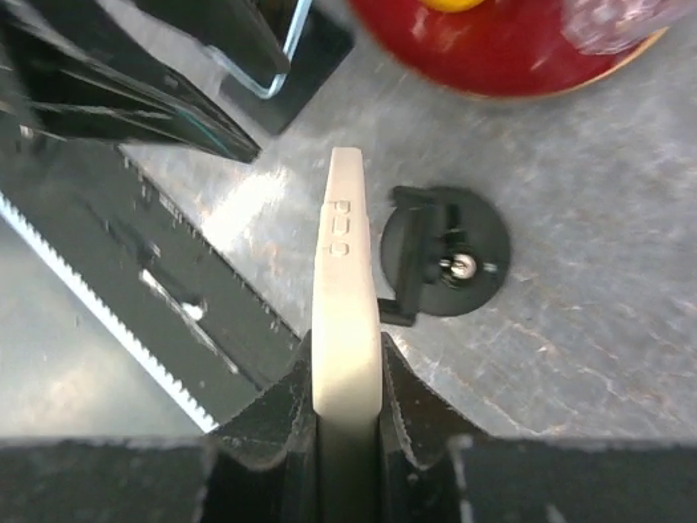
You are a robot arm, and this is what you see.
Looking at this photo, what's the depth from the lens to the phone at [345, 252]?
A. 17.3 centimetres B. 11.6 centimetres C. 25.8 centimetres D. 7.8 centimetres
B
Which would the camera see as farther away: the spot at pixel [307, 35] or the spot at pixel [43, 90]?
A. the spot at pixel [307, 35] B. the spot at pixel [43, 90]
A
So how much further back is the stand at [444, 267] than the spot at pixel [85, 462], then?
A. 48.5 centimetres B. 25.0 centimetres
B
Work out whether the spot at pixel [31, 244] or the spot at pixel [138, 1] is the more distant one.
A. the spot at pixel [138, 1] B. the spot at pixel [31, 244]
B
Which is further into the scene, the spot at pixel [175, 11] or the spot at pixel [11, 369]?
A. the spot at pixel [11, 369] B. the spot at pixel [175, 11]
A
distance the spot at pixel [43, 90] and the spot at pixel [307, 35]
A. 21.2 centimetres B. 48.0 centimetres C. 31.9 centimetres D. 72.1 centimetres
C
